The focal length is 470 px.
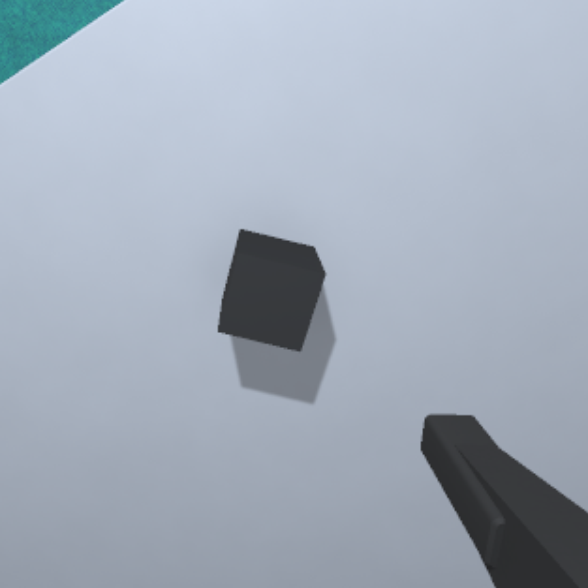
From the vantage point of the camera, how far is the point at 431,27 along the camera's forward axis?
273 mm

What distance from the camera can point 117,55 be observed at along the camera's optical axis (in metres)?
0.259

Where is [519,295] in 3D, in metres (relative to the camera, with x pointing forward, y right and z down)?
(0.347, 0.146, -0.002)

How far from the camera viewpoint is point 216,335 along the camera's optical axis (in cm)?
34.0

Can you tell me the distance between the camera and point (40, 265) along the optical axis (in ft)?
1.007

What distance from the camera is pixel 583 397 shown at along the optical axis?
0.383 m

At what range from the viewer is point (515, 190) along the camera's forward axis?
31.7 centimetres

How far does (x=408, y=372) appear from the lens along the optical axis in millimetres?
364

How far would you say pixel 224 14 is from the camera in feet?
0.844

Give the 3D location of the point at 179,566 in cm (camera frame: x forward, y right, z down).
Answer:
(42.4, -10.3, 23.1)

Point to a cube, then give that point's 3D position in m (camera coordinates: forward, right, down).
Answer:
(271,290), at (0.274, -0.015, -0.003)
